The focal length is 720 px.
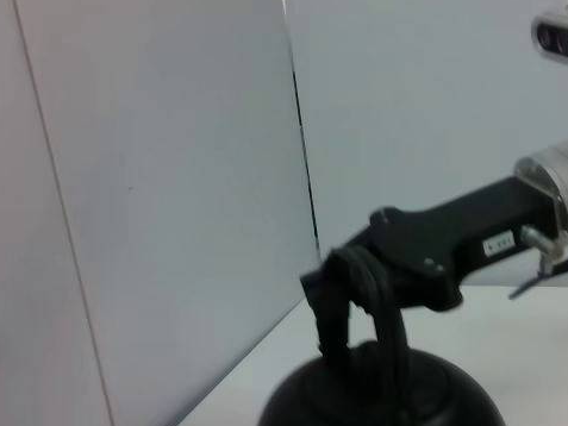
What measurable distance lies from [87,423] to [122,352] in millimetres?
60

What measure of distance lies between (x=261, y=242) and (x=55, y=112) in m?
0.314

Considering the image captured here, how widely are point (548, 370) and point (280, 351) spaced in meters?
0.259

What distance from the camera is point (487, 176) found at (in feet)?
2.617

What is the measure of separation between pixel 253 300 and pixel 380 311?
412mm

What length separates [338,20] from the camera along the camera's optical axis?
0.808 metres

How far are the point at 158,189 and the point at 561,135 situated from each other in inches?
16.58

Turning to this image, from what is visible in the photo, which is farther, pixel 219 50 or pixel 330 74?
pixel 330 74

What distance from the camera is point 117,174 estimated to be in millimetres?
571

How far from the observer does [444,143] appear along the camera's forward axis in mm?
805

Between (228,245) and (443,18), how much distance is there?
0.327 m

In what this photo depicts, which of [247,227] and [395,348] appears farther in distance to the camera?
[247,227]

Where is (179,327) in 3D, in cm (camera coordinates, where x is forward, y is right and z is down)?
(64.4, -9.3, 10.3)

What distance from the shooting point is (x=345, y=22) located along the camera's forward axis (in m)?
0.805

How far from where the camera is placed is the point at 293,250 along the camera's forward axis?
850mm

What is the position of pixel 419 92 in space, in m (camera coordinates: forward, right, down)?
(0.798, 0.148, -0.132)

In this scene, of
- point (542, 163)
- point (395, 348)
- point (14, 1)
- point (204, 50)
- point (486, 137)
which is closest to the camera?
point (395, 348)

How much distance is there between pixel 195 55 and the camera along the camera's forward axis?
0.668 metres

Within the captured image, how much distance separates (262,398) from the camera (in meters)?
0.648

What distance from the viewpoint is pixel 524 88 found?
0.756 meters

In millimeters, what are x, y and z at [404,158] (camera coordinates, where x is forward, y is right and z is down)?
(828, 137, -62)

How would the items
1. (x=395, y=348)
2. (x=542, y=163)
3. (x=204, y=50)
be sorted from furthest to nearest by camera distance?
(x=204, y=50), (x=542, y=163), (x=395, y=348)

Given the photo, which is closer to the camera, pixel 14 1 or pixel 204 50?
pixel 14 1
